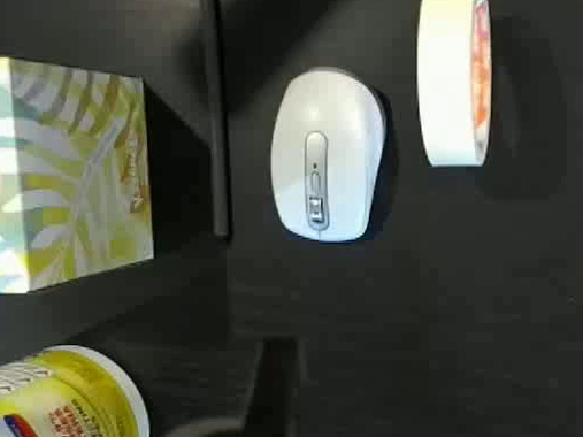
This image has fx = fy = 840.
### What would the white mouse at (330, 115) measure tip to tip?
About 9.7 cm.

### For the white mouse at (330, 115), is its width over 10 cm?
No.

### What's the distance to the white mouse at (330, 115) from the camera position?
About 46.0 cm.

